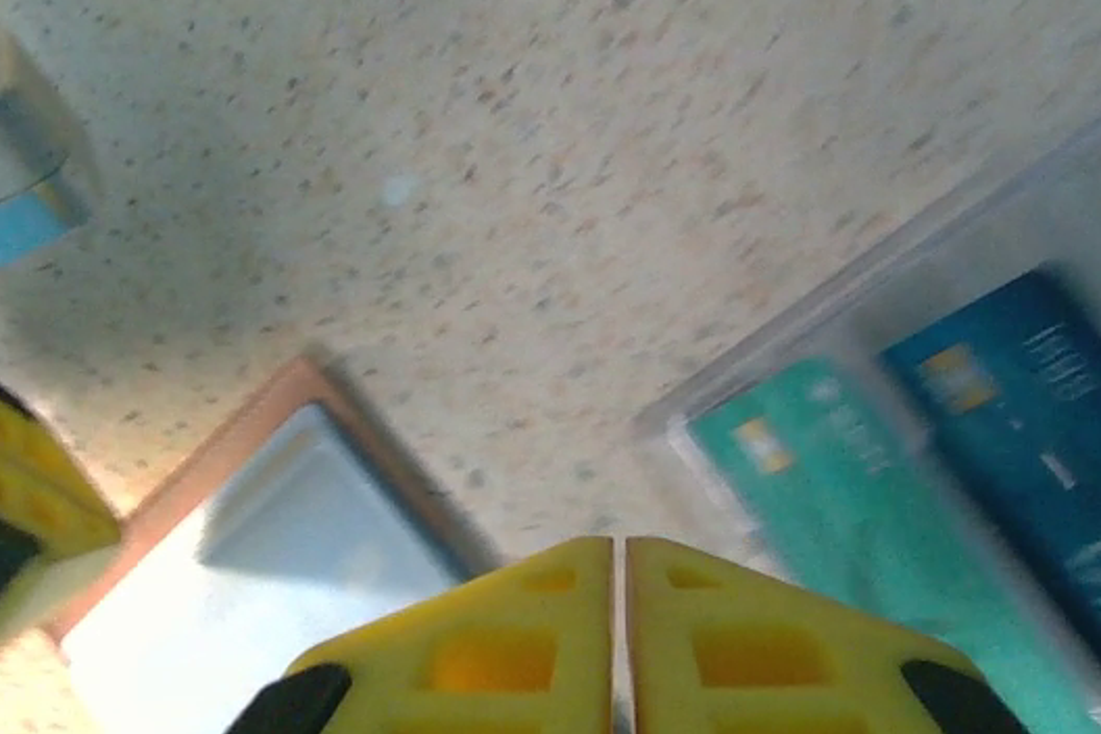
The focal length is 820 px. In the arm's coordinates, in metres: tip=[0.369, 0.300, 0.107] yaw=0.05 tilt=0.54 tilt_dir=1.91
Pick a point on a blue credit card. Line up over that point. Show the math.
Blue credit card: pixel (1051, 434)
Going straight down, the gripper lands at: (689, 450)
Offset right in the image ~ 0.062 m
Offset up in the image ~ 0.010 m
Image right, in the arm's axes = (cos(yaw), sin(yaw)) = (cos(0.05), sin(0.05)) = (0.999, 0.050)
Image up, in the arm's axes = (-sin(yaw), cos(yaw)) = (-0.050, 0.999)
Move = offset right * image right + offset up * image up = 0.062 * (0.999, 0.050) + 0.010 * (-0.050, 0.999) = (0.061, 0.013) m
Target = tip + move = (0.369, 0.300) + (0.061, 0.013) = (0.430, 0.313) m
Distance to move = sqrt(0.061**2 + 0.013**2) = 0.062 m
Lined up before moving (within 0.02 m)? 0.062 >= 0.02, so no
